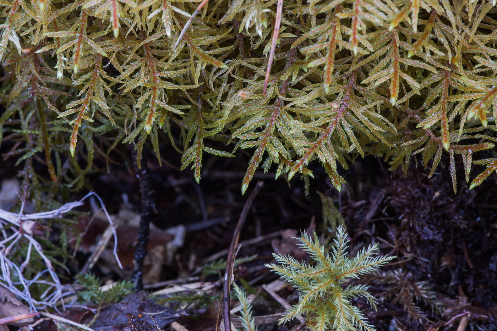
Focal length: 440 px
the wood fragment near (279, 299) tip-to-tip length: 1.0 cm.
depth order the black dead stem near (143, 220) vs the conifer-like moss branch near (328, 283) - farther: The black dead stem.
true width of the conifer-like moss branch near (328, 283): 2.0 cm.
max dimension of the black dead stem near (143, 220): 2.9 cm.
